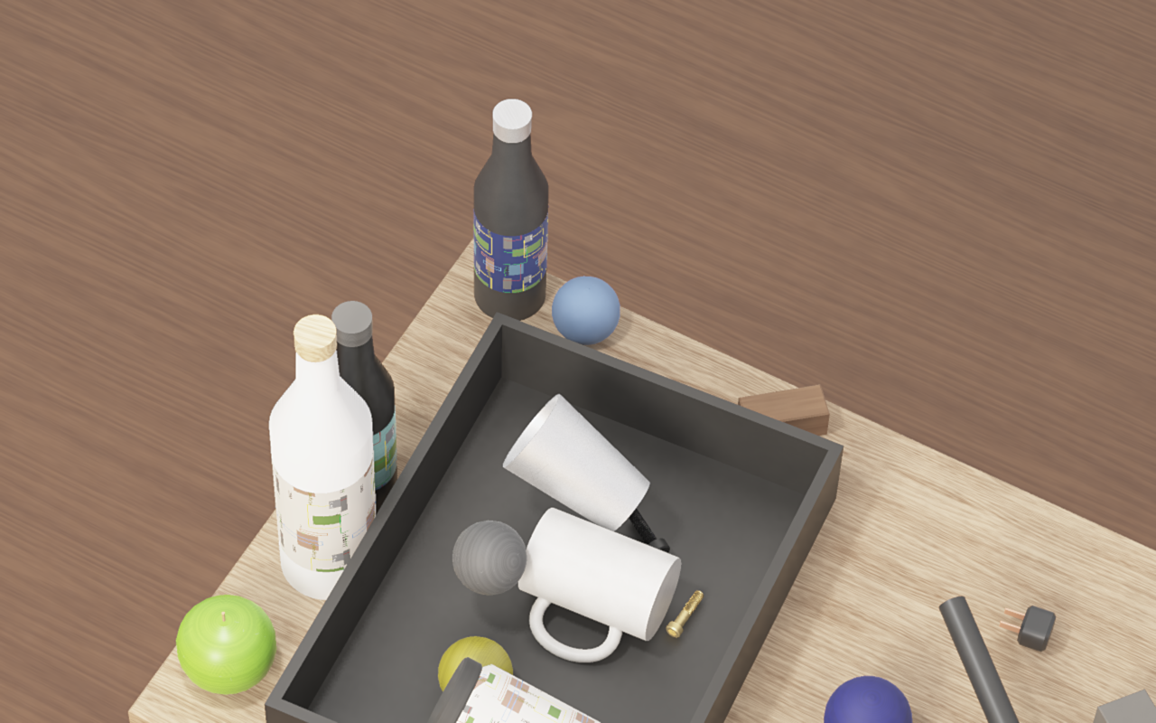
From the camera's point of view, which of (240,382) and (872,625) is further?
(240,382)

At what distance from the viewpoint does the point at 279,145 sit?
4.237m

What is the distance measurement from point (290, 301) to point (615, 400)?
1310 millimetres

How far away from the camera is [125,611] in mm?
3852

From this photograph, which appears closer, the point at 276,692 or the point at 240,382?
the point at 276,692

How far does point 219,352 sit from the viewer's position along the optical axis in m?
4.056

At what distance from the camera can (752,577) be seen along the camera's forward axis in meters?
2.785

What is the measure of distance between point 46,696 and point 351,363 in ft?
4.083

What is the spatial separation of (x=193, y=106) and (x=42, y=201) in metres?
0.224

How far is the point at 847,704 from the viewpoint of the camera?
2.652m

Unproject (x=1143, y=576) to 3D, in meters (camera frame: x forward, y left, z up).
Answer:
(2.798, -0.445, -0.169)

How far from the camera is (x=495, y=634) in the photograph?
9.019 feet

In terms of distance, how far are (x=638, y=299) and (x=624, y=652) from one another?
4.609 ft

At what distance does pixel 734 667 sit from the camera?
8.745ft

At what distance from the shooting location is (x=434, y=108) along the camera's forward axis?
168.31 inches

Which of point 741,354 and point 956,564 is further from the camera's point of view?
point 741,354

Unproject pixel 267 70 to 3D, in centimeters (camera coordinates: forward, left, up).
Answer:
(430.5, 37.6, 35.3)
